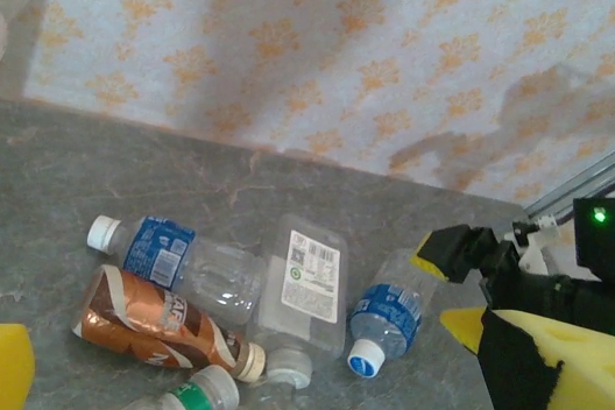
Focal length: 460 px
For the fingers to line up with the white label at (312,269), the hand should shift 2 inches right.
Along the tool axis, the white label at (312,269) sits beyond the tool tip by 12 inches.
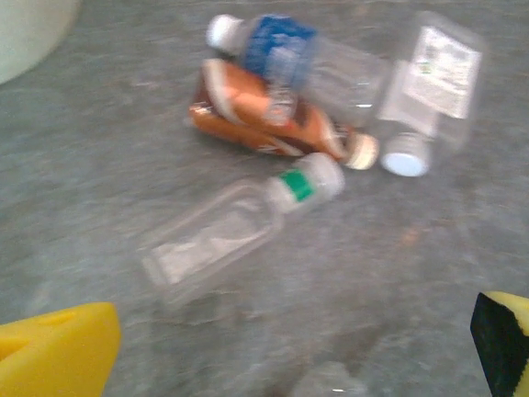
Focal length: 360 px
For the fingers to line up with the white-labelled bottle at (421,126), the hand should shift 4 inches right.
Along the tool axis, the white-labelled bottle at (421,126) sits beyond the tool tip by 9 inches.
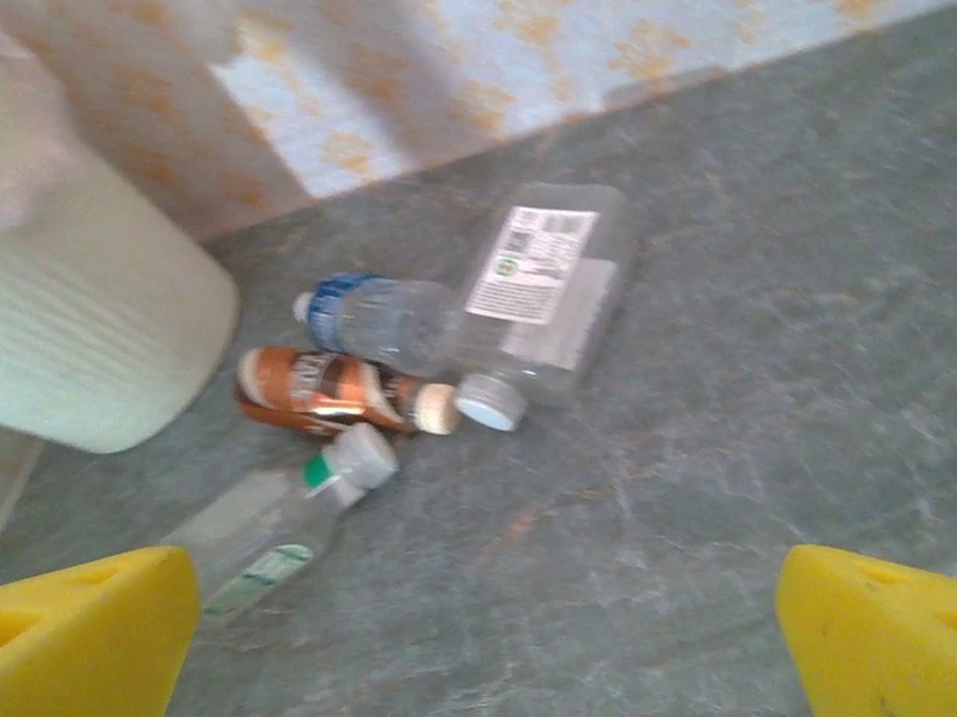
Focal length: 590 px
Along the tool axis, the grey cap at (486,399) sits beyond the tool tip by 9 inches.
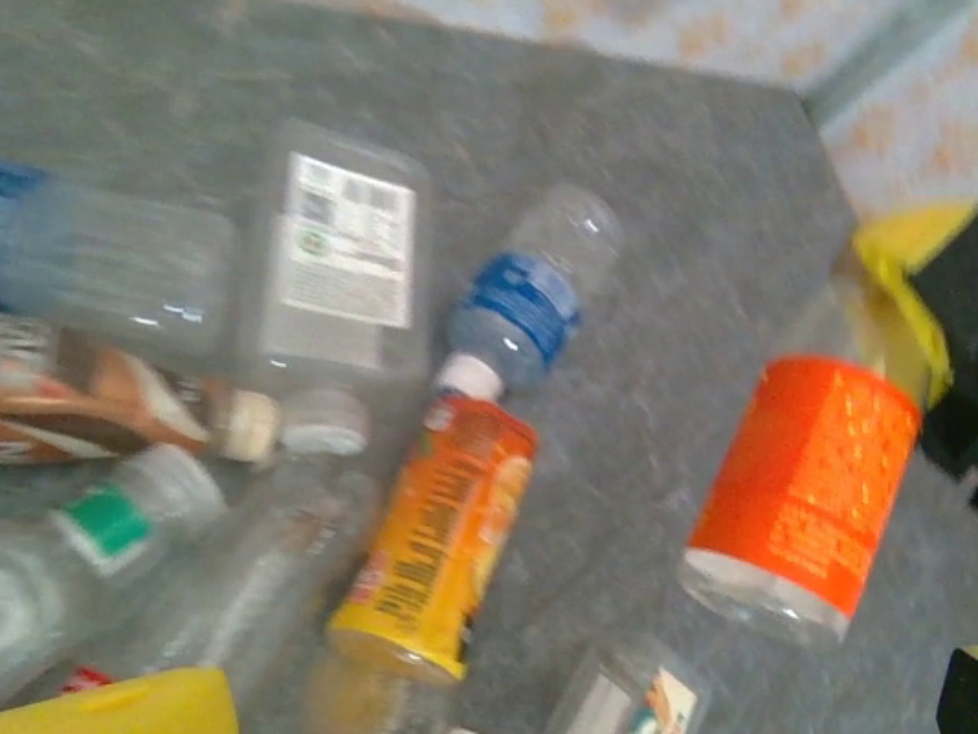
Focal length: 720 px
Along the tool axis, the white label at (349,221) sits beyond the tool tip by 12 inches.
